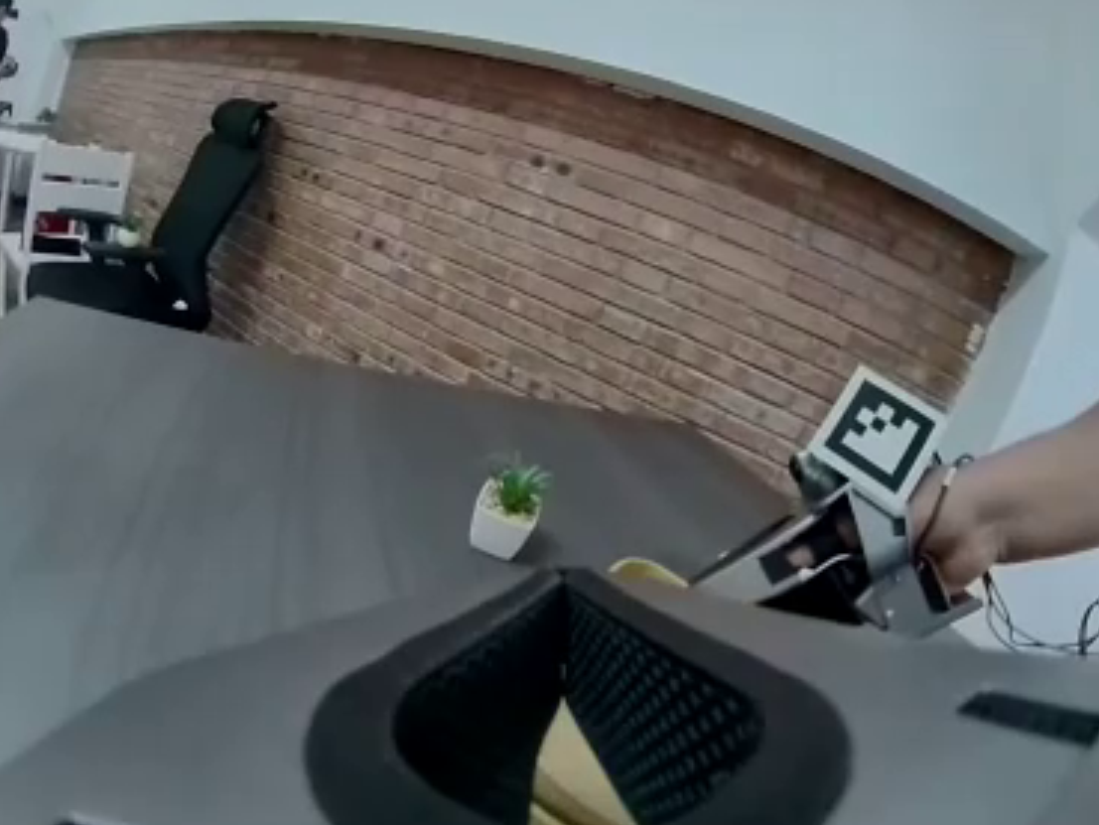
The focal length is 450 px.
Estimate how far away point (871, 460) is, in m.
0.219
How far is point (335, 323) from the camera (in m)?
1.327
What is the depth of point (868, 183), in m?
0.834
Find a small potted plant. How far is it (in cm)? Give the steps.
Location: (507, 507)
Edge pixels: (488, 553), (527, 466)
Span in the image = sqrt((527 - 488)**2 + (553 - 466)**2) = 95 px
Physical span ~ 8.3 cm
Depth = focal length * physical span / span in the image = 450 * 8.3 / 95 = 39.3 cm
